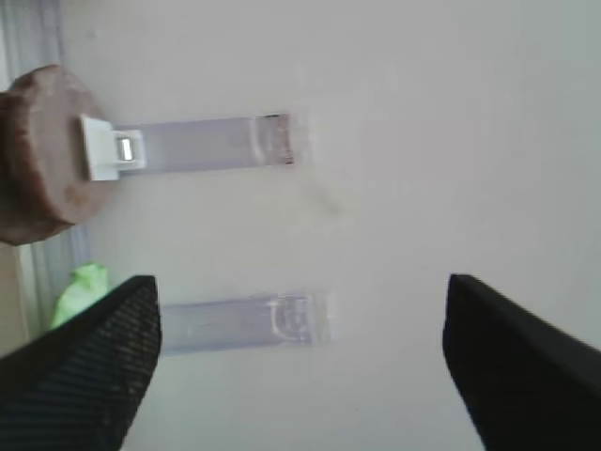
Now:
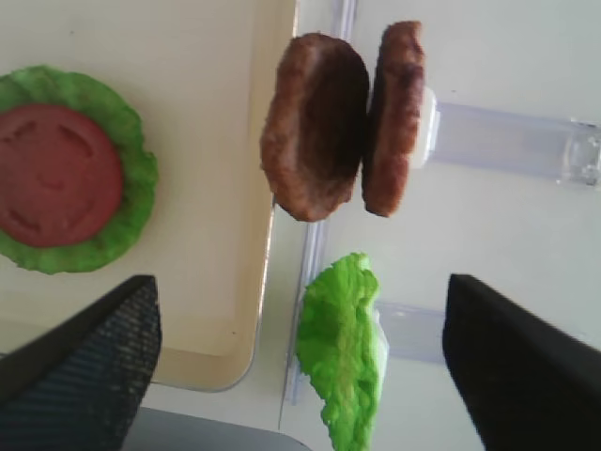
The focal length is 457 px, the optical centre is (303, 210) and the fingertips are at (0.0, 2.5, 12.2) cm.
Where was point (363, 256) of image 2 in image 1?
[101, 267]
